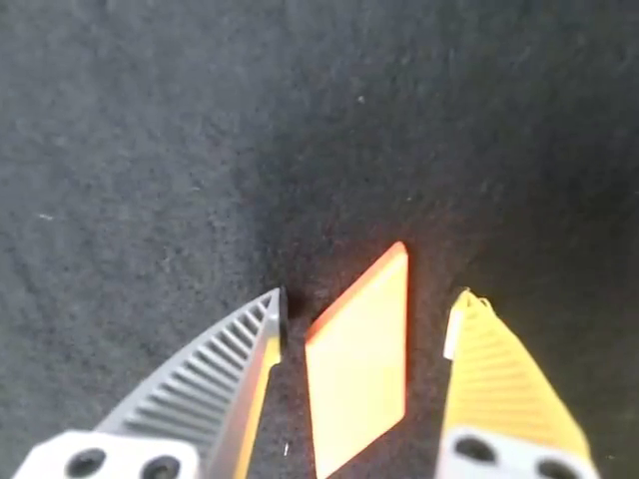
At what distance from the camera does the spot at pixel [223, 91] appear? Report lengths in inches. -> 3.5 inches from the camera.
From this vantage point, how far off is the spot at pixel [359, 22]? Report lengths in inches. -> 3.3 inches.
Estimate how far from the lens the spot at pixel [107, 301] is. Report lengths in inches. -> It's about 4.3 inches away.
